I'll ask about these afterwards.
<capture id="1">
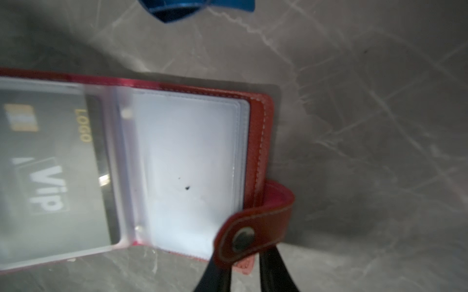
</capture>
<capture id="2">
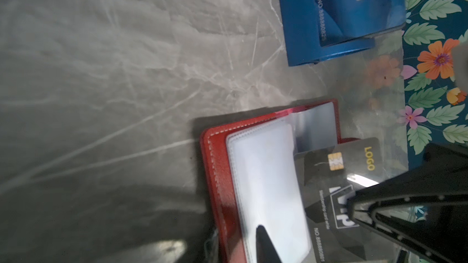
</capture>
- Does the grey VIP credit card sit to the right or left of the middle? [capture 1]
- left
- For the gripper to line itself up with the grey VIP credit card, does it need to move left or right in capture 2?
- right
